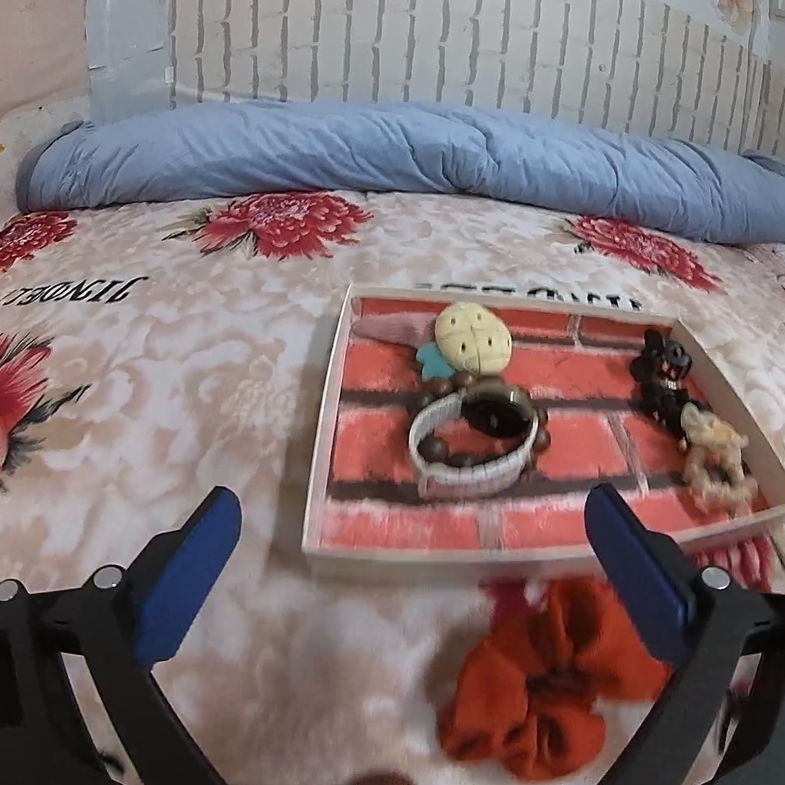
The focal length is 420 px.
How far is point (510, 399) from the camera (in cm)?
23.0
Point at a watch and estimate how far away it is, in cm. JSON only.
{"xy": [499, 410], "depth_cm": 23.4}
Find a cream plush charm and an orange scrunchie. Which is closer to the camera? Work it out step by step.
Cream plush charm: at (472, 340), depth ≈ 29.4 cm
Orange scrunchie: at (530, 683), depth ≈ 12.7 cm
Comparison: 12.7 < 29.4
Answer: orange scrunchie
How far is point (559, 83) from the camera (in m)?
0.889
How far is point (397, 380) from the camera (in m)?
0.305
